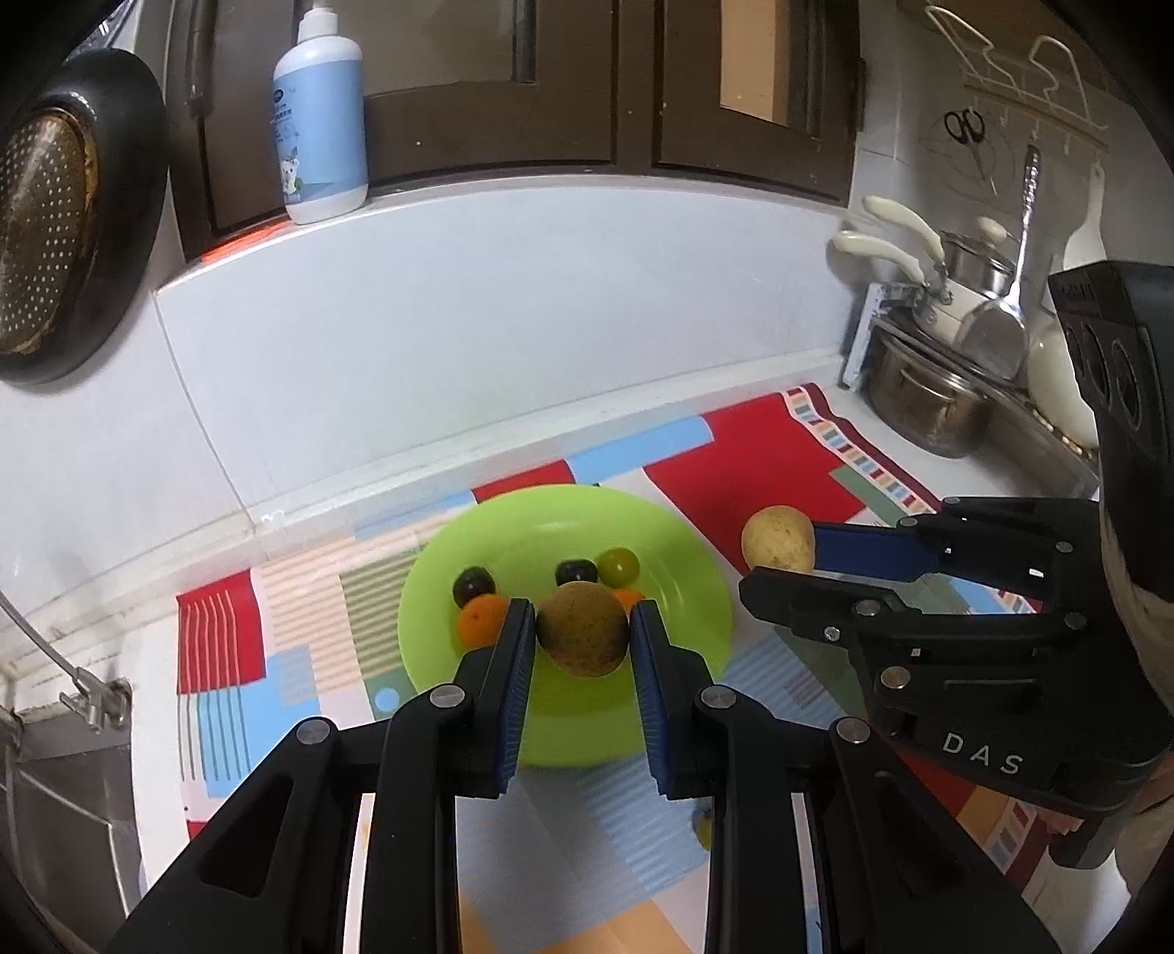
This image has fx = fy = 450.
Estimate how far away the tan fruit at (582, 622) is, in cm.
12.8
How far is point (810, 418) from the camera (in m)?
0.48
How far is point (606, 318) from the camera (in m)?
0.35
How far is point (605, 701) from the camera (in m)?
0.25
